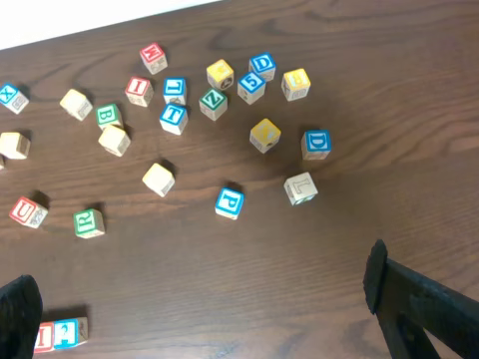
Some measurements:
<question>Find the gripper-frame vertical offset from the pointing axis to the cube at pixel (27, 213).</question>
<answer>15.4 cm down</answer>
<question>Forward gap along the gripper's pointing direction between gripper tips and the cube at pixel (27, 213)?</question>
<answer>About 30.4 cm</answer>
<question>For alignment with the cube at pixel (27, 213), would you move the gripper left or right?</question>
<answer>Left</answer>
